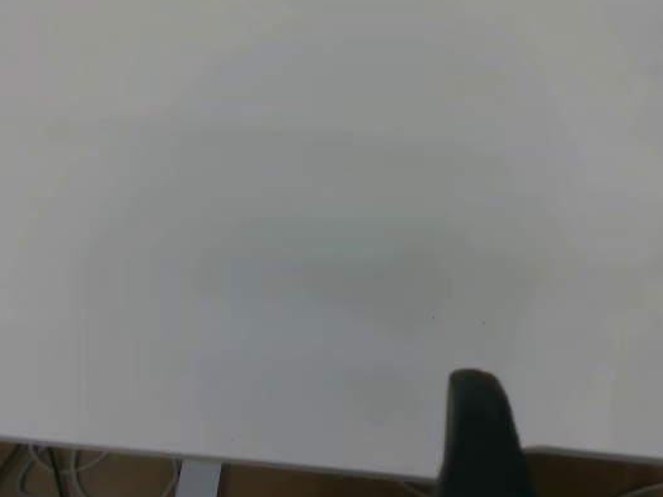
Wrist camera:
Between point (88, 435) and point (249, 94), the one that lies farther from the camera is point (249, 94).
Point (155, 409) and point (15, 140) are 220mm apart.
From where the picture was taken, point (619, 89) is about 562mm away.
